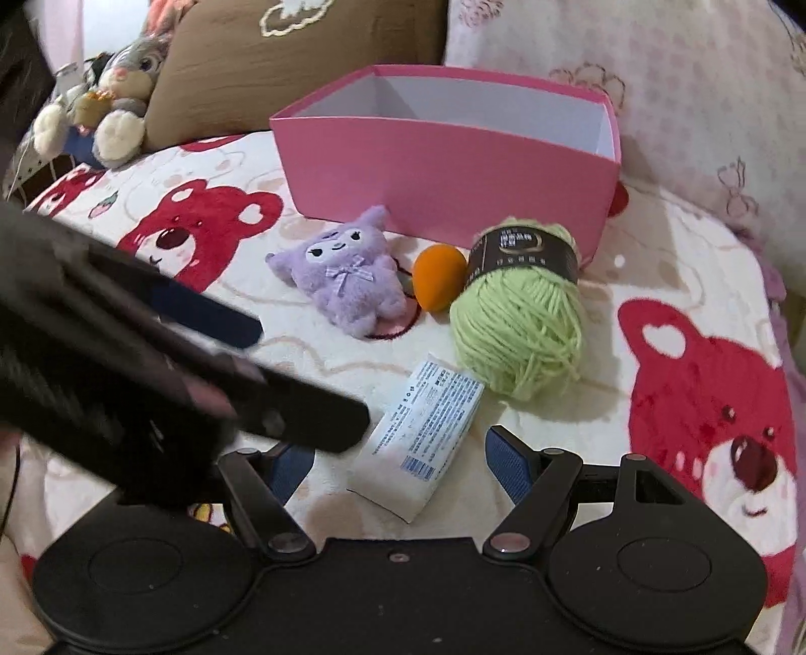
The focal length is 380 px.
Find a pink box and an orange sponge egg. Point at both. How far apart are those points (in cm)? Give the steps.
Pink box: at (449, 172), depth ≈ 24.5 cm
Orange sponge egg: at (440, 276), depth ≈ 24.4 cm
Difference across the image ≈ 7.8 cm
Depth difference = 24.5 − 24.4 = 0.1 cm
Straight-line distance = √(difference across the image² + depth difference²) = √(7.8² + 0.1²) = 7.8 cm
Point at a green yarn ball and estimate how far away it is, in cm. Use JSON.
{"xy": [519, 313], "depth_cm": 16.8}
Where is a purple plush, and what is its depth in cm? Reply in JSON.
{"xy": [348, 275], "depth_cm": 24.6}
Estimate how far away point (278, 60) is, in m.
0.408
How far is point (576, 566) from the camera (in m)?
0.048
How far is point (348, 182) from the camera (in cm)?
29.1
